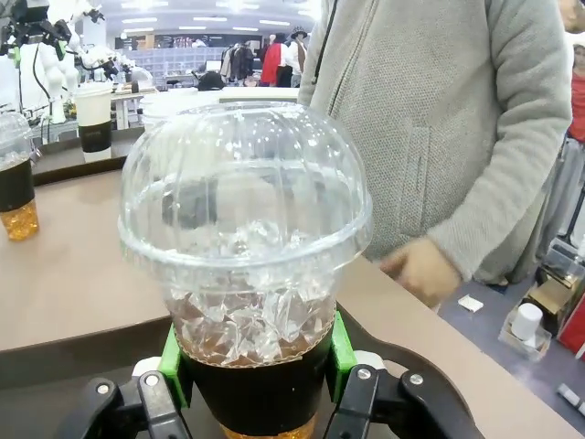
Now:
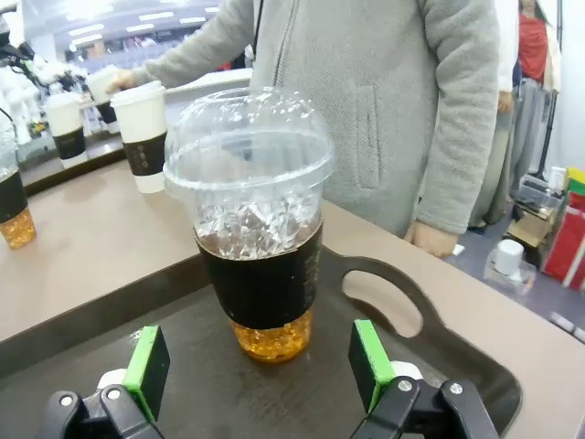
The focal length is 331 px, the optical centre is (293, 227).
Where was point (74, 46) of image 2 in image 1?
[125, 34]
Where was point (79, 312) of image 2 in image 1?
[60, 346]
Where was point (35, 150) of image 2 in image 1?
[67, 132]
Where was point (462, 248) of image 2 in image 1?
[481, 305]
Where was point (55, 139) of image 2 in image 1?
[80, 129]
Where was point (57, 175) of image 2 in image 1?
[75, 167]
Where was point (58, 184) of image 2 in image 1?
[75, 177]
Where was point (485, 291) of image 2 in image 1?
[520, 393]
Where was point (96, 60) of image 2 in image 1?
[144, 53]
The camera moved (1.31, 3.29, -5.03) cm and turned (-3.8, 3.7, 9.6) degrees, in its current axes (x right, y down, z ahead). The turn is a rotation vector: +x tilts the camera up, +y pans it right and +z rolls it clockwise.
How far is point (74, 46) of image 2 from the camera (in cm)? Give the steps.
Match in image 1: (125, 34)
Lens distortion: too large to triangulate
Estimated depth ≈ 405.1 cm
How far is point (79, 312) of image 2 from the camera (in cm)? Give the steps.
Match in image 1: (60, 346)
Lens distortion: too large to triangulate
Estimated depth ≈ 24.3 cm
